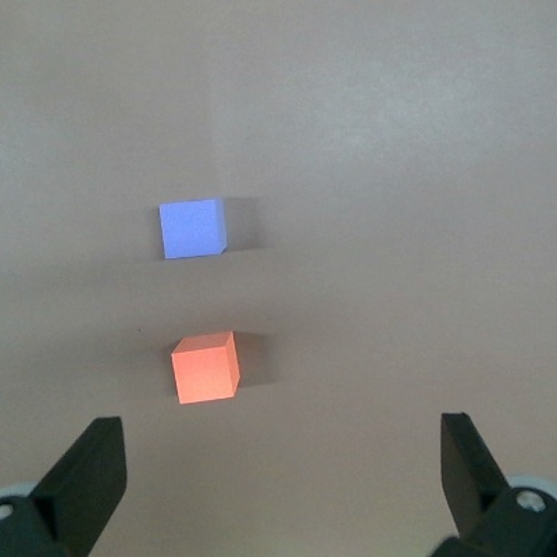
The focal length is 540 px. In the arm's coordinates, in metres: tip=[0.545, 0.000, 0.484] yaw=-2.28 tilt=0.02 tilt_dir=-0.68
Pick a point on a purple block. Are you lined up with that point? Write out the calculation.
Purple block: pixel (192, 228)
Spot straight below the gripper: (306, 238)
Gap right in the image: about -0.120 m
Gap up in the image: about 0.021 m
Image right, in the arm's axes = (cos(yaw), sin(yaw)) = (cos(-2.28), sin(-2.28)) = (-0.651, -0.759)
Image up, in the arm's axes = (-sin(yaw), cos(yaw)) = (0.759, -0.651)
Move = gap right * image right + gap up * image up = -0.120 * (-0.651, -0.759) + 0.021 * (0.759, -0.651) = (0.094, 0.077) m
New position = tip + move = (0.545, 0.000) + (0.094, 0.077) = (0.639, 0.077) m
Distance to move = sqrt(0.094^2 + 0.077^2) = 0.122 m
Lined up (within 0.02 m)? 0.122 >= 0.02, so no
